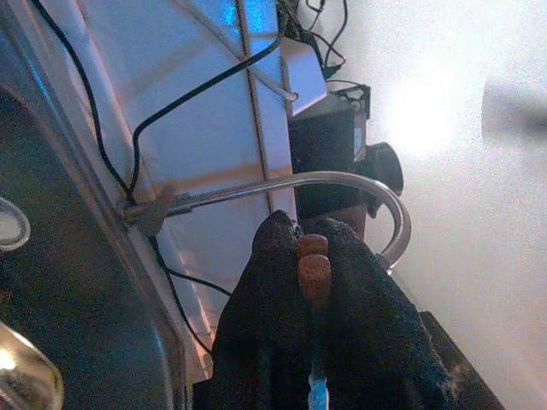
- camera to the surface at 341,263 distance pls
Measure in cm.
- 7.1 centimeters
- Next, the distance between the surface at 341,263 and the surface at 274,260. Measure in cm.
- 1.4 centimeters
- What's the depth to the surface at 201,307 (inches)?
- 25.7 inches
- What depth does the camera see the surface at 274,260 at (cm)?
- 7.2 centimeters
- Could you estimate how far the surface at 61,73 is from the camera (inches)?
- 12.6 inches
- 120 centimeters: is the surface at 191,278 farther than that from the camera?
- no
